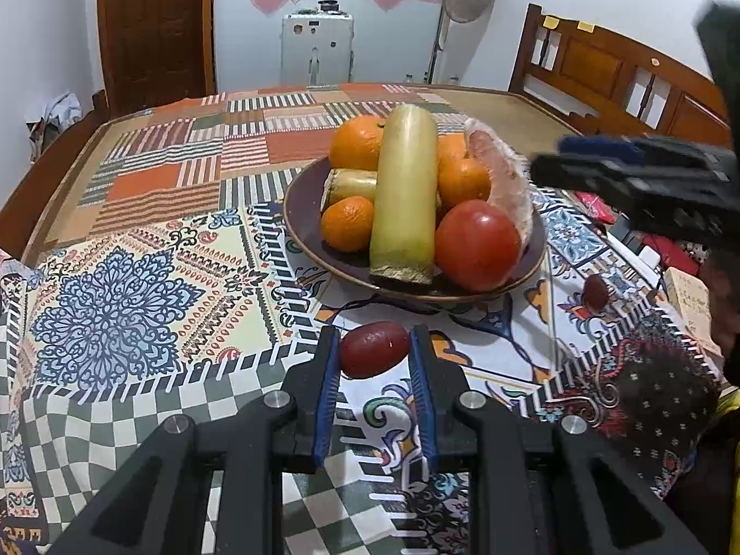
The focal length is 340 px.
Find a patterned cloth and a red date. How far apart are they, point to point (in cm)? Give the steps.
Patterned cloth: at (119, 292), depth ≈ 18.4 cm
Red date: at (374, 350), depth ≈ 11.3 cm
Offset across the image ≈ 18.0 cm
Depth offset = 18.4 − 11.3 = 7.1 cm
Distance = √(offset across the image² + depth offset²) = √(18.0² + 7.1²) = 19.3 cm
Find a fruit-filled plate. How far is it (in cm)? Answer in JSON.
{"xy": [305, 221], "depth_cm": 22.7}
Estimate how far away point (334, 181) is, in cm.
22.5
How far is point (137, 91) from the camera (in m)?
1.868
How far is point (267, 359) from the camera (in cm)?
16.6
